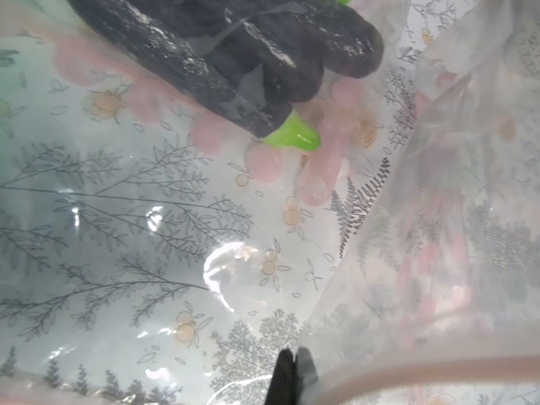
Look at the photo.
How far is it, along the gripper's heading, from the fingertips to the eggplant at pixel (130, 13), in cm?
10.9 cm
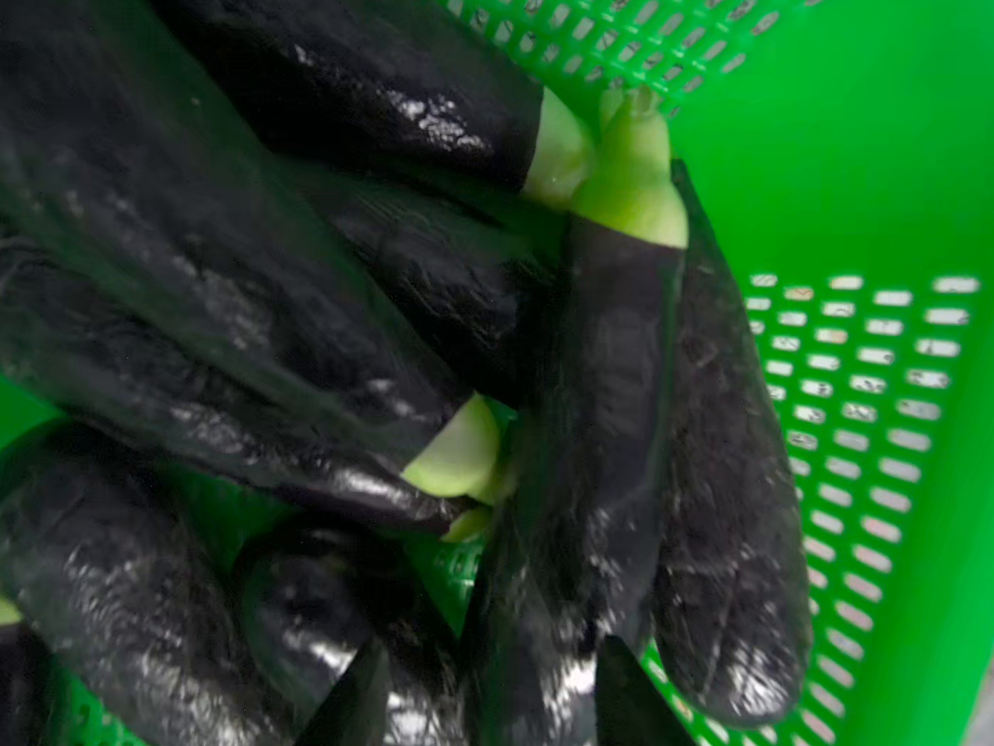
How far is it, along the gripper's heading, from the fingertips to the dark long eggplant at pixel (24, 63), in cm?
1.8 cm
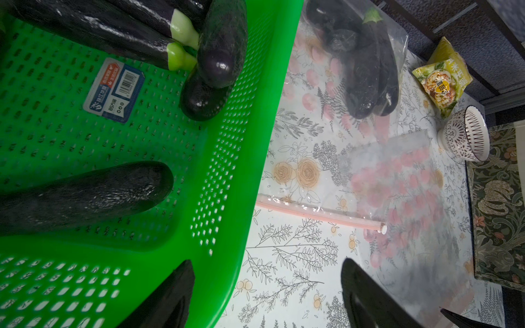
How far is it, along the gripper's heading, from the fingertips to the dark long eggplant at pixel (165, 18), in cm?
15.1 cm
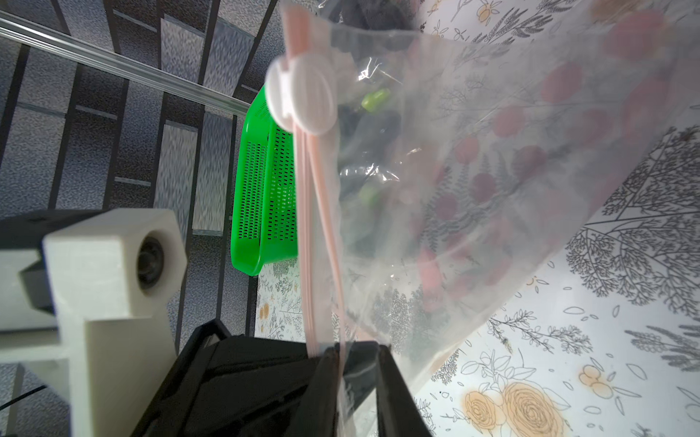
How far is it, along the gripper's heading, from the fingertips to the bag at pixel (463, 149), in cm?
16.2 cm
